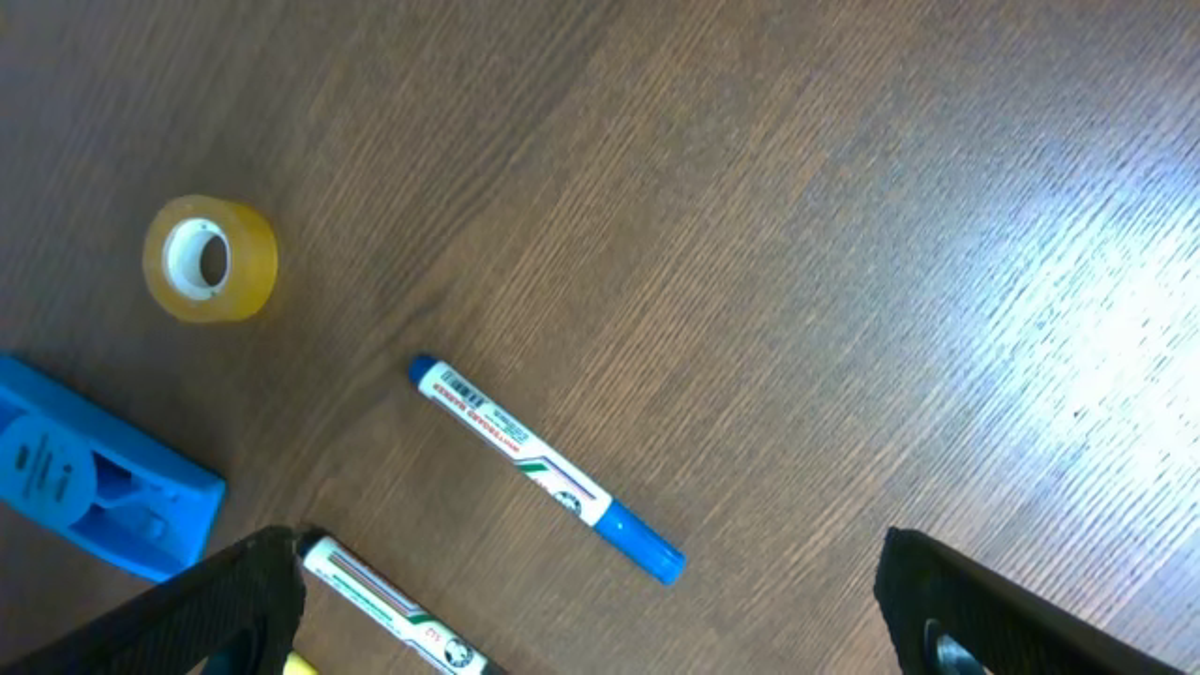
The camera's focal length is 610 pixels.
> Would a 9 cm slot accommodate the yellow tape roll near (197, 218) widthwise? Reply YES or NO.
YES
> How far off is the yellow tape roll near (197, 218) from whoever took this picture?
26.3 cm
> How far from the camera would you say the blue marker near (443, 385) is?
25.3 cm
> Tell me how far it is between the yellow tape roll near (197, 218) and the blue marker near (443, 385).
13.2 cm
